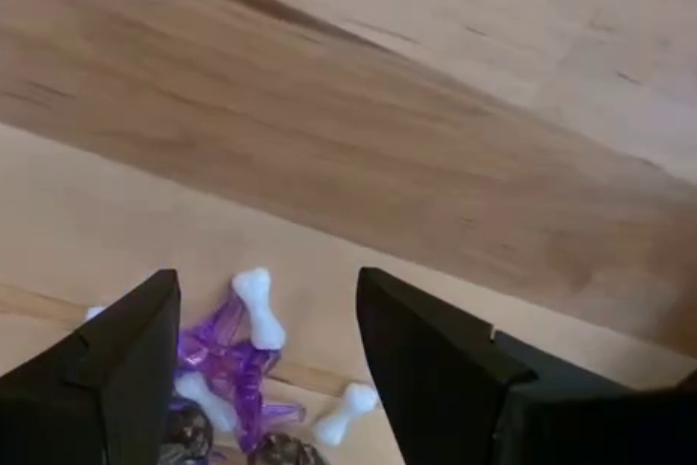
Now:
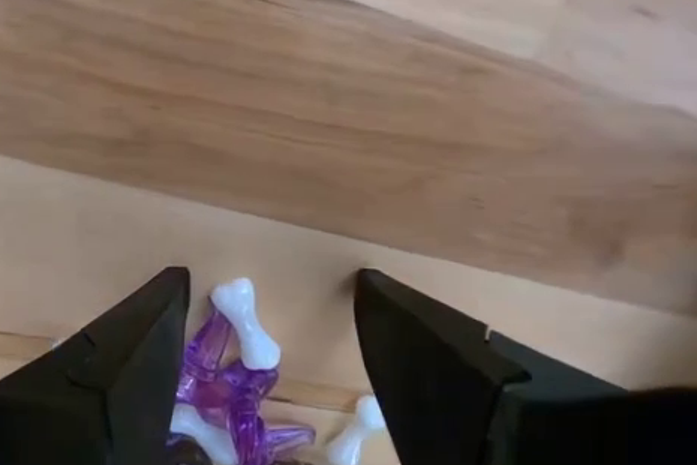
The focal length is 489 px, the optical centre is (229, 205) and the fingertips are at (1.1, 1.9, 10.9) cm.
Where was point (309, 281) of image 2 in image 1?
[318, 275]
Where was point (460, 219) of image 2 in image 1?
[454, 236]
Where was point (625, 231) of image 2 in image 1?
[596, 261]
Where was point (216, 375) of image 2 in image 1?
[226, 352]
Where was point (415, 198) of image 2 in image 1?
[416, 214]
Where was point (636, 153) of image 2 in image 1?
[610, 195]
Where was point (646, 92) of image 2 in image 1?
[624, 144]
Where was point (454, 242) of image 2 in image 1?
[446, 255]
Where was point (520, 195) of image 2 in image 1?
[508, 221]
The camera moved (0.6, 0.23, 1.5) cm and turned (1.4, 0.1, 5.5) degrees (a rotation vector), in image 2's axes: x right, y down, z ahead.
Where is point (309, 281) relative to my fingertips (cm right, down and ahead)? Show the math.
In image 1: (318, 275)
Lens distortion: small
With the camera's turn undone = (318, 275) rotated by (-1.4, -0.1, -5.5) degrees = (324, 278)
Shift in x = 324 - 309 = 15 px
Pixels from centre = 324 - 229 = 95 px
Depth = (focal length * move right - pixels from centre * move ahead) / shift = (489 * 0.6 - 95 * 1.5) / 15 = (293.4 - 142.5) / 15 = 150.9 / 15 = 10.1 cm
Right of the camera = (x - centre x) * depth / focal length = (309 - 229) * 10.1 / 489 = 1.7 cm
Down from the camera = (y - centre y) * depth / focal length = (281 - 205) * 10.1 / 489 = 1.6 cm
From the fingertips = (right, down, depth) - fingertips = (1.7, 1.6, 10.1) - (1.1, 1.9, 10.9) = (0.6, -0.3, -0.8) cm
Between the fingers? yes
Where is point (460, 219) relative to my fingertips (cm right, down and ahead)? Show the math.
In image 1: (454, 236)
Lens distortion: small
With the camera's turn undone = (454, 236) rotated by (-1.4, -0.1, -5.5) degrees = (456, 226)
Shift in y = 226 - 219 = 7 px, too small to triangulate
Depth by eye ≈ 10.1 cm
Right of the camera = (x - centre x) * depth / focal length = (460 - 229) * 10.1 / 489 = 4.8 cm
Down from the camera = (y - centre y) * depth / focal length = (219 - 205) * 10.1 / 489 = 0.3 cm
From the fingertips = (right, down, depth) - fingertips = (4.8, 0.3, 10.1) - (1.1, 1.9, 10.9) = (3.7, -1.6, -0.8) cm
Between the fingers? maybe
